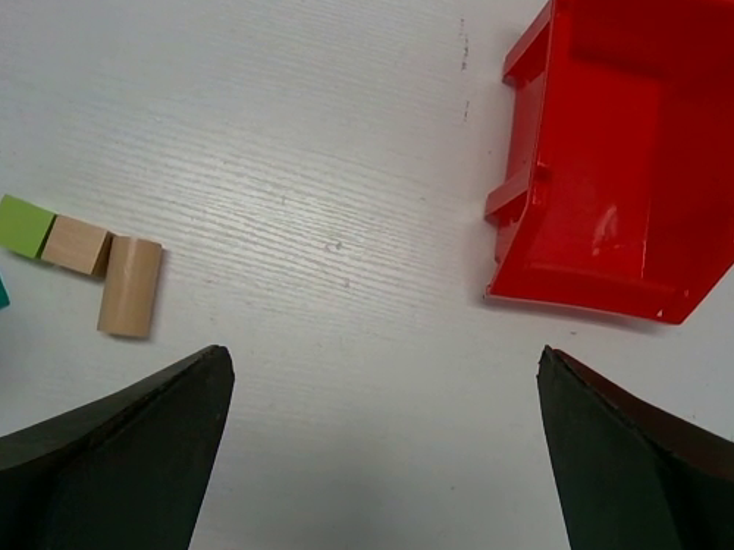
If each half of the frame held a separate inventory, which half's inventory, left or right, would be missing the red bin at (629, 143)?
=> left
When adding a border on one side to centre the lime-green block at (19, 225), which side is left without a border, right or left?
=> right
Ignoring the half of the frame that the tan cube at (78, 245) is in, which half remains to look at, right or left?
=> right
